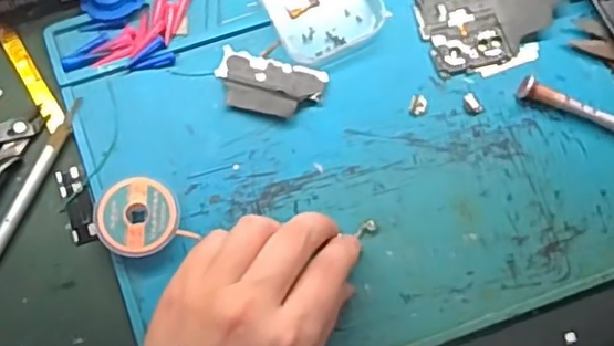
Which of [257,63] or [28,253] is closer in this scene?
[28,253]

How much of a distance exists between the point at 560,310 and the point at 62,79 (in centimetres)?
30.6

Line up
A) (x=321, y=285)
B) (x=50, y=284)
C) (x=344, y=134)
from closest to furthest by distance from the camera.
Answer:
(x=321, y=285) < (x=50, y=284) < (x=344, y=134)

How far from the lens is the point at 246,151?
0.392 m

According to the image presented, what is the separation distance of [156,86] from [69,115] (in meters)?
0.053

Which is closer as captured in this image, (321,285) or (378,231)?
(321,285)

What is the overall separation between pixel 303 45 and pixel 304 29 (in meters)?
0.010

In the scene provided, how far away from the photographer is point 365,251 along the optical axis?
0.382 metres

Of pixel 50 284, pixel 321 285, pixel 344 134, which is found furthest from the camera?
pixel 344 134

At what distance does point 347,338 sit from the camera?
0.365 meters

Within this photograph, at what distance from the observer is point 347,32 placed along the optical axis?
419 millimetres

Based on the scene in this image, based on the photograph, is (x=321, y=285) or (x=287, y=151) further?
(x=287, y=151)

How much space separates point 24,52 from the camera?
0.398 meters

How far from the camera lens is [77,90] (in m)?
0.390

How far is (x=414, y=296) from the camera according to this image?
1.240 ft

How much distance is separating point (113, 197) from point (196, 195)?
4.6 cm

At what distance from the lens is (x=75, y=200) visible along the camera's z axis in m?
0.375

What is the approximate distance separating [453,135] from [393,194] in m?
0.050

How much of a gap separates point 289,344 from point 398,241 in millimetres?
109

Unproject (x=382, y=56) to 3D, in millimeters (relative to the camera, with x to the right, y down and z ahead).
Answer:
(44, -68, 417)

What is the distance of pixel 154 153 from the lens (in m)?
0.385

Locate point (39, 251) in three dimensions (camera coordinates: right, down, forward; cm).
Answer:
(-14.7, 4.3, 36.5)

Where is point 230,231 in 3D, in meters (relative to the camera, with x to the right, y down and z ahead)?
(-0.038, 0.029, 0.338)
